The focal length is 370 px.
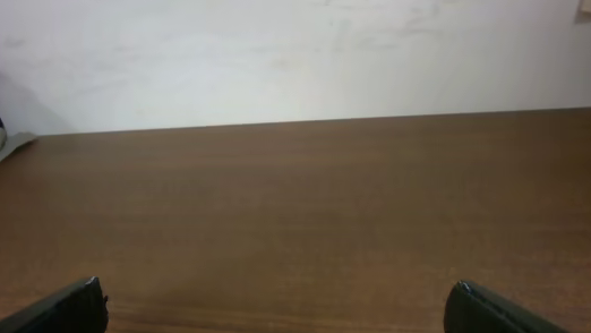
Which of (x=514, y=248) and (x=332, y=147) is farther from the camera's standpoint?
(x=332, y=147)

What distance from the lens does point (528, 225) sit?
0.36 m

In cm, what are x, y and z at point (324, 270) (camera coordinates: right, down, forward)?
(2.5, 9.3, 33.2)

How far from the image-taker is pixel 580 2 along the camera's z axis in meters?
0.51

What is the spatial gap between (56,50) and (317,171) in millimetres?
490

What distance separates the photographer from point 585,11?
1.686ft

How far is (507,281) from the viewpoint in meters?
0.31

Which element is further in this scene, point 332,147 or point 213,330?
point 332,147

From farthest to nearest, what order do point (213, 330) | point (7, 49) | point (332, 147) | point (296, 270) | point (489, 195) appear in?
point (7, 49)
point (332, 147)
point (489, 195)
point (296, 270)
point (213, 330)

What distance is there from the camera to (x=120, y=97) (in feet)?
2.06

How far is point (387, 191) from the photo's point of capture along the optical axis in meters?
0.43

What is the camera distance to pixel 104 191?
477mm

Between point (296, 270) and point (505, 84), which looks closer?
point (296, 270)

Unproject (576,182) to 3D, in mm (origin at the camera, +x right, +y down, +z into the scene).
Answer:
(306, 18, 414)

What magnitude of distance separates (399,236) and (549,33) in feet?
1.31

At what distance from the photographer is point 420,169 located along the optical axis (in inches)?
18.28

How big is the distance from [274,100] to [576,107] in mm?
467

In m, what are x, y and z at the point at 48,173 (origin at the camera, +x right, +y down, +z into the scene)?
(-0.377, 0.011, 0.536)

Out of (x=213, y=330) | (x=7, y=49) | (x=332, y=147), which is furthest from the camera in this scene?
(x=7, y=49)

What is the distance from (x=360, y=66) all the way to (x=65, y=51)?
490 mm

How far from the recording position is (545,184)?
0.42m

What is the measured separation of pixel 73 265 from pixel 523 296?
1.337 feet

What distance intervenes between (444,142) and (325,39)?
0.23 m
